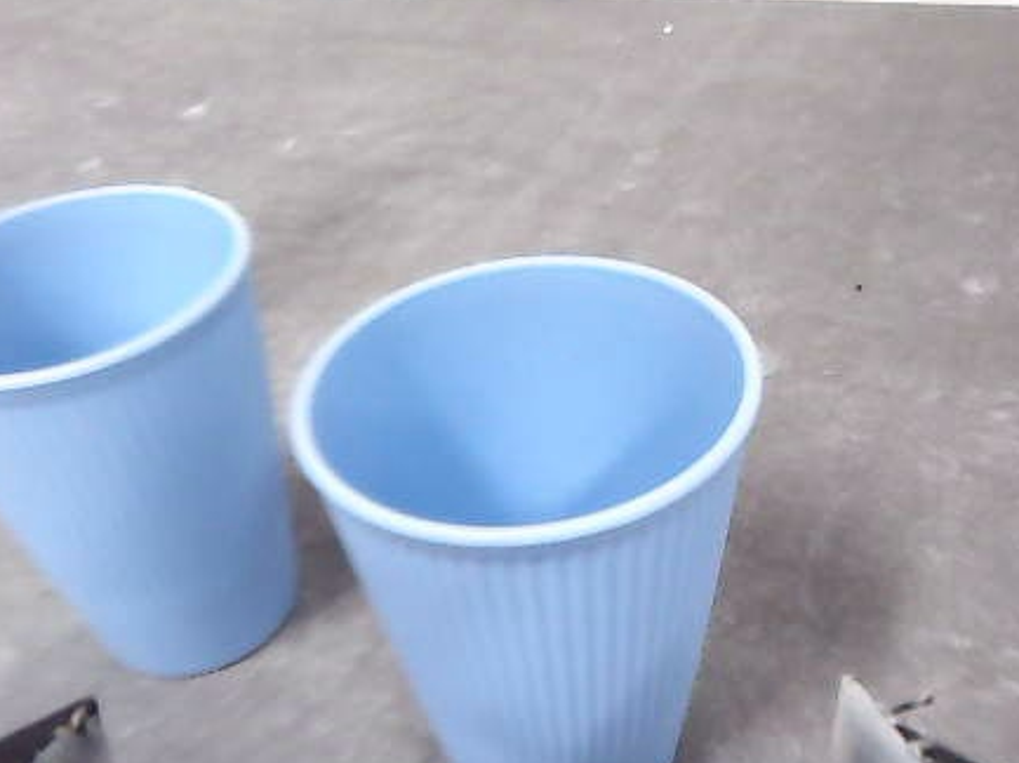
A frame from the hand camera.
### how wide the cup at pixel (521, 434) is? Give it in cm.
7.4

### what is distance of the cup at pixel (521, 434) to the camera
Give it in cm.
23.6

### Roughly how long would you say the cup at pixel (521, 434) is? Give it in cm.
10.8

